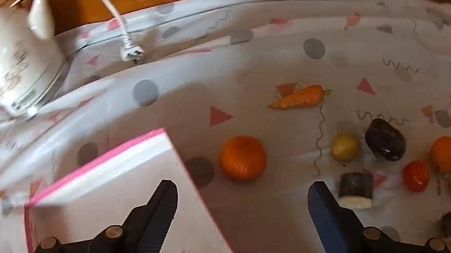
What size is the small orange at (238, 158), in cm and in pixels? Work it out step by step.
Real span ≈ 3.9 cm
Opposite edges: (218, 158), (267, 158)
Span in the image = 267 − 218 = 49 px
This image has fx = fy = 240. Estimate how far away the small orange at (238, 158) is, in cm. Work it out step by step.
Depth = focal length × real span / span in the image = 240 × 3.9 / 49 = 19.1 cm
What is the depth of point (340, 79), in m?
0.28
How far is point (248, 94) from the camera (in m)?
0.26
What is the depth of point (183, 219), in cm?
18.2
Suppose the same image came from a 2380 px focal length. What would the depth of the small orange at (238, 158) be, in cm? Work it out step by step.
Depth = focal length × real span / span in the image = 2380 × 3.9 / 49 = 189.4 cm
